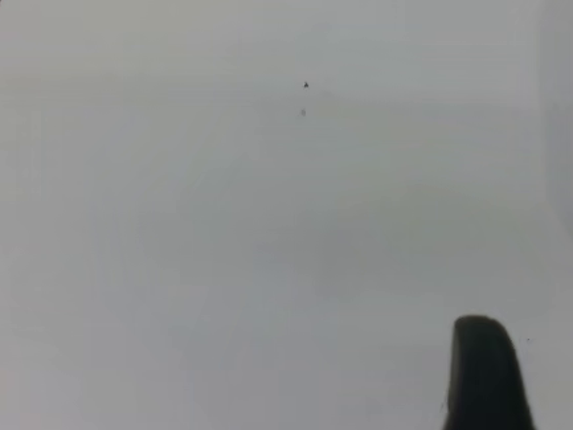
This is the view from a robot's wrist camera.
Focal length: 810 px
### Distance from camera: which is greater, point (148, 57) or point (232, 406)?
point (148, 57)

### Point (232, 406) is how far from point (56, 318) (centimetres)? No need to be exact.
11

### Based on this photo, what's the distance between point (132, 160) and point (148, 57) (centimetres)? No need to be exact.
8

